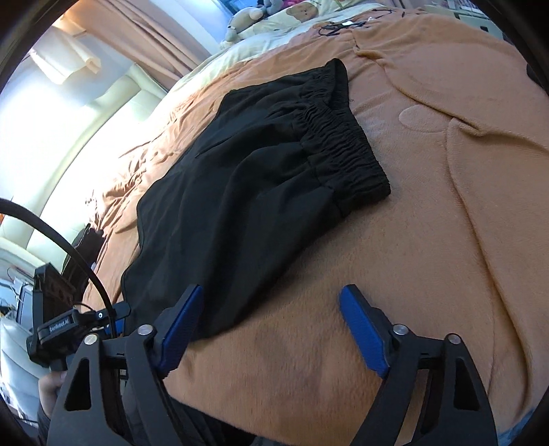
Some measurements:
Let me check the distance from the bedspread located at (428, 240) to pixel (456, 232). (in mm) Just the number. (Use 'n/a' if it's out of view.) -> 21
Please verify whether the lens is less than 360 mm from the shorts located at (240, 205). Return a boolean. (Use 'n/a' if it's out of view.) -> True
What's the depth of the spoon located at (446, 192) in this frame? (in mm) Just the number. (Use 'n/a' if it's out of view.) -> n/a
